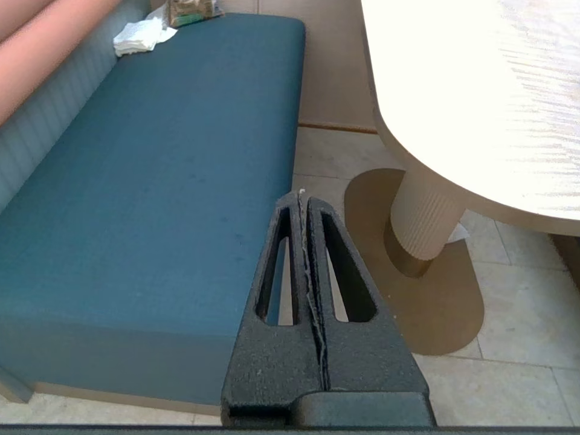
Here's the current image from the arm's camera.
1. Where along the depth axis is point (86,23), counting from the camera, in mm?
Around 747 millimeters
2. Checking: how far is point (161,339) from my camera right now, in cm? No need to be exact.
Around 56 centimeters
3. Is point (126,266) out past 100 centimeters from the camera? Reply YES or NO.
NO
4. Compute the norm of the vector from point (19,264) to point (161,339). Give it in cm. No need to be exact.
Around 26 centimeters
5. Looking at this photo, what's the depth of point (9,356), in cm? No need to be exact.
Around 67 centimeters
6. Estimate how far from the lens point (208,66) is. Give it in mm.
Around 1048 millimeters
